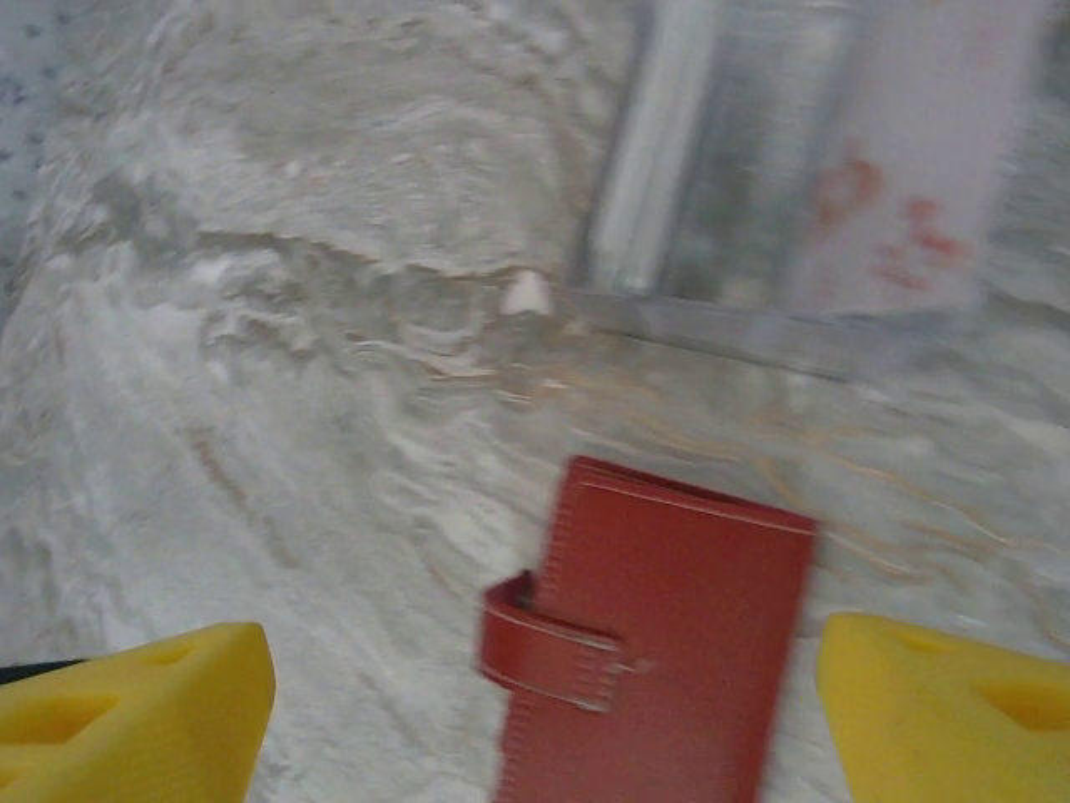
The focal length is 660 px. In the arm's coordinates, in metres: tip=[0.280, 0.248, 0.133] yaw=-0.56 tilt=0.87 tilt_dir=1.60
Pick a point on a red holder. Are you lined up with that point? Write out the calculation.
Red holder: pixel (669, 619)
Going straight down, the gripper lands at: (740, 606)
Error right in the picture ≈ -0.018 m
Error up in the picture ≈ -0.004 m
Picture right, in the arm's axes = (cos(yaw), sin(yaw)) = (cos(-0.56), sin(-0.56)) = (0.847, -0.531)
Picture up, in the arm's axes = (-sin(yaw), cos(yaw)) = (0.531, 0.847)
Move = error right × picture right + error up × picture up = -0.018 × (0.847, -0.531) + (-0.004) × (0.531, 0.847) = (-0.017, 0.006) m
Target = tip + move = (0.280, 0.248) + (-0.017, 0.006) = (0.263, 0.254) m
Length of the move = √((-0.017)² + 0.006²) = 0.018 m
Lined up (within 0.02 m)? 0.018 < 0.02, so yes
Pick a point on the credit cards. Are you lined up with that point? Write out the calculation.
Credit cards: pixel (912, 159)
Going straight down, the gripper lands at: (740, 606)
Error right in the picture ≈ 0.054 m
Error up in the picture ≈ 0.092 m
Picture right, in the arm's axes = (cos(yaw), sin(yaw)) = (cos(-0.56), sin(-0.56)) = (0.847, -0.531)
Picture up, in the arm's axes = (-sin(yaw), cos(yaw)) = (0.531, 0.847)
Move = error right × picture right + error up × picture up = 0.054 × (0.847, -0.531) + 0.092 × (0.531, 0.847) = (0.095, 0.049) m
Target = tip + move = (0.280, 0.248) + (0.095, 0.049) = (0.375, 0.297) m
Length of the move = √(0.095² + 0.049²) = 0.107 m
Lined up (within 0.02 m)? 0.107 ≥ 0.02, so no
